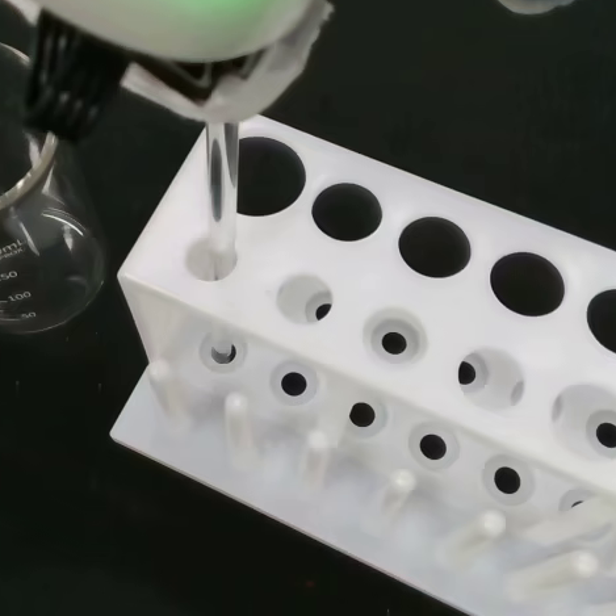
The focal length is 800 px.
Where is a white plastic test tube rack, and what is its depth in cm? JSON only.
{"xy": [441, 398], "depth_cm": 21.9}
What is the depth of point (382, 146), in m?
0.358
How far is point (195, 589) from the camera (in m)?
0.283
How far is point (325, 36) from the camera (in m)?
0.384
